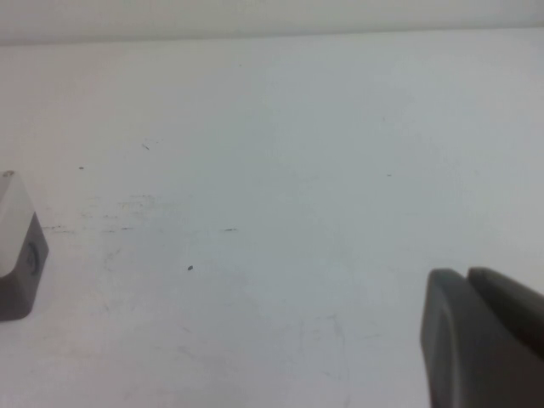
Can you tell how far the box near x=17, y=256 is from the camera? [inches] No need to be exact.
12in.
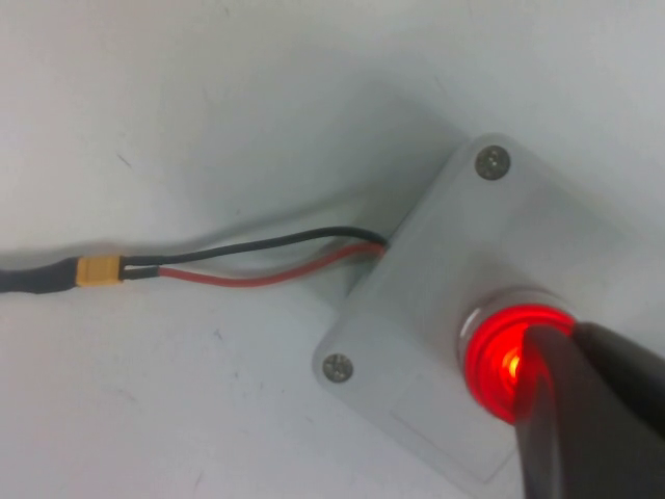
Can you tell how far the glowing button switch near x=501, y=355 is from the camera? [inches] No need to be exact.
5in.
